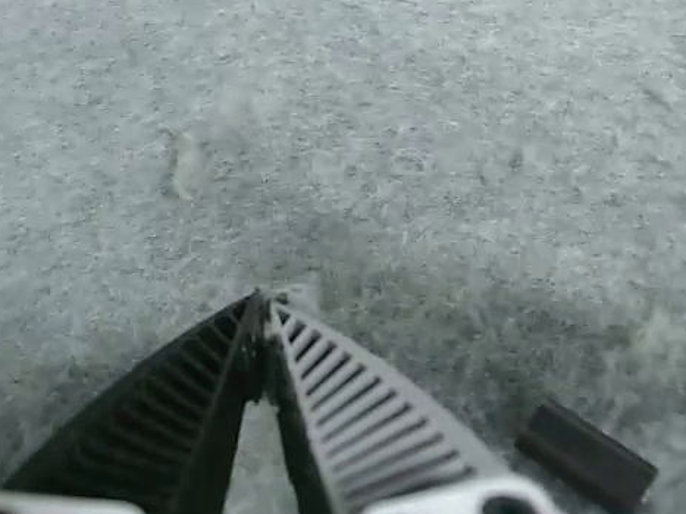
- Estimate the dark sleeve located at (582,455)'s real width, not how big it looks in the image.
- 0.017 metres.
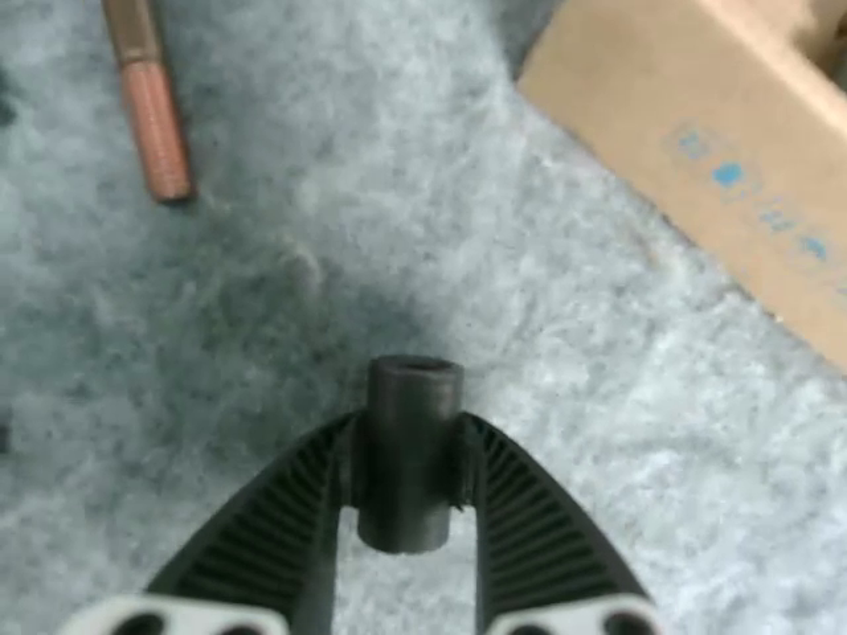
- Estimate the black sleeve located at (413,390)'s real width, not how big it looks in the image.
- 0.021 metres.
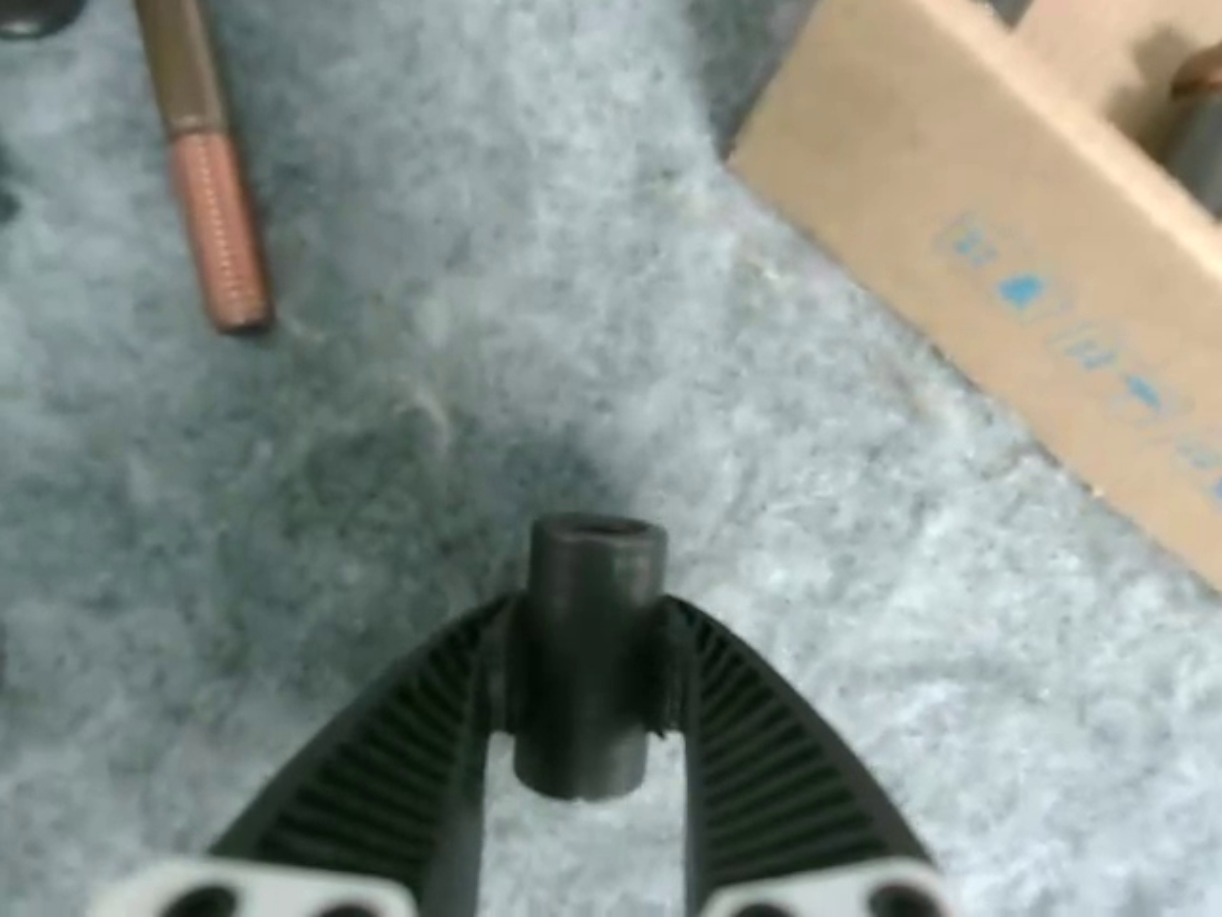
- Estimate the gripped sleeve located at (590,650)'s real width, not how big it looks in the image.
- 0.020 metres.
